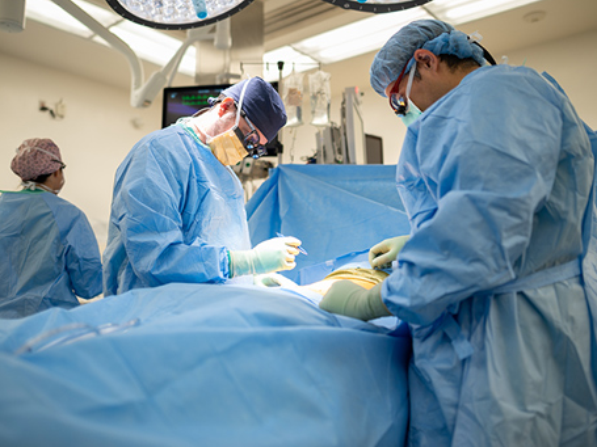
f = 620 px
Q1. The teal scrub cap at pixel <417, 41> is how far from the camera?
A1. Roughly 155.4 cm

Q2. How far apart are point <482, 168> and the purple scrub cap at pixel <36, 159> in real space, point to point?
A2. Roughly 199.5 cm

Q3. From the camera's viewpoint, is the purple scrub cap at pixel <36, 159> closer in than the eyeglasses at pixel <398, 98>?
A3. Nope

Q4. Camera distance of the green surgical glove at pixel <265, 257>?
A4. Roughly 178.2 cm

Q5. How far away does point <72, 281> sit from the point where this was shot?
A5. Roughly 247.7 cm

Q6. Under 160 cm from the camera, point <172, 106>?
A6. Nope

